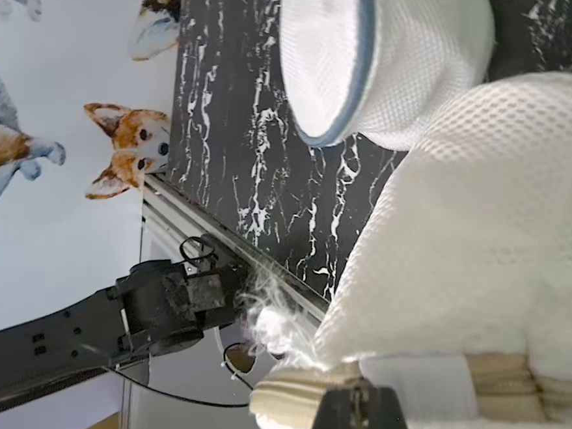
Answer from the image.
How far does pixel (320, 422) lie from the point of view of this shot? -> approximately 8.7cm
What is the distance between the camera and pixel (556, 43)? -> approximately 25.4cm
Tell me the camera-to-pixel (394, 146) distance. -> approximately 35.6cm
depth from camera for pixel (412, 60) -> approximately 25.7cm
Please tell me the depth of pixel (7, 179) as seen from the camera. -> approximately 68.7cm
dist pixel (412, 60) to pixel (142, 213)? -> approximately 65.7cm
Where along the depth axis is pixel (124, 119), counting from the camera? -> approximately 74.6cm
